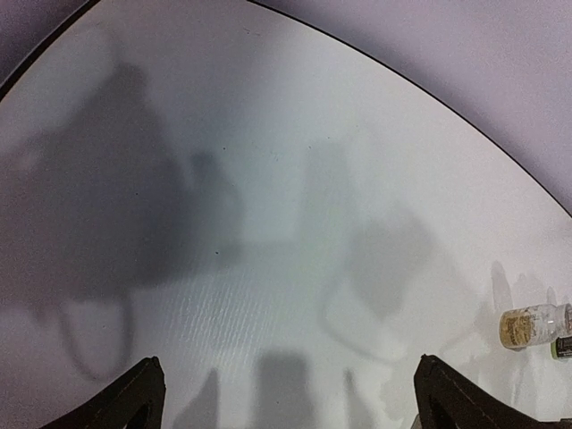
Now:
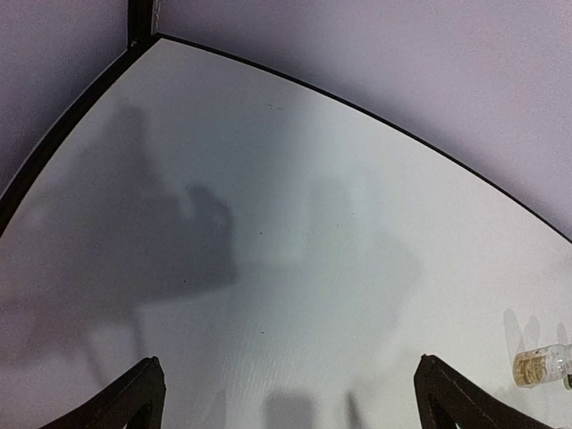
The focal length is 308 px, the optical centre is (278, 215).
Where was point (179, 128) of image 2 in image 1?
[149, 50]
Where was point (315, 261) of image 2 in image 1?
[285, 186]
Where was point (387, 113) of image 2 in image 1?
[376, 51]
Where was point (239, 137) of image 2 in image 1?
[212, 59]
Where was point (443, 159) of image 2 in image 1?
[435, 102]
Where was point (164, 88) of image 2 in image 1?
[138, 14]
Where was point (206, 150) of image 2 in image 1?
[175, 71]
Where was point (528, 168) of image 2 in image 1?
[525, 124]
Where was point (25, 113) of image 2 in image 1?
out of view
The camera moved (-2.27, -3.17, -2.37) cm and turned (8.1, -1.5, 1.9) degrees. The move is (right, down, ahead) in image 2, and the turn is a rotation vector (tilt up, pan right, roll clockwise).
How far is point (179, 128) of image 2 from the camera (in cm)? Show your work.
In image 1: (149, 50)
Lens distortion: too large to triangulate
Estimated depth ≈ 31.6 cm
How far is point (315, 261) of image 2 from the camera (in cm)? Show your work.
In image 1: (285, 186)
Lens distortion: small
With the camera's turn undone = (285, 186) rotated by (-8.1, 1.5, -1.9) degrees = (293, 229)
Disparity in y = 229 − 261 = -32 px
Pixels from centre = 229 − 215 = 14 px
Depth = (focal length × move down − pixels from centre × move ahead) ÷ disparity = (308 × (-3.17) − 14 × (-2.37)) ÷ (-32) = (-976.36 − (-33.18)) ÷ (-32) = -943.18 ÷ (-32) = 29.5 cm
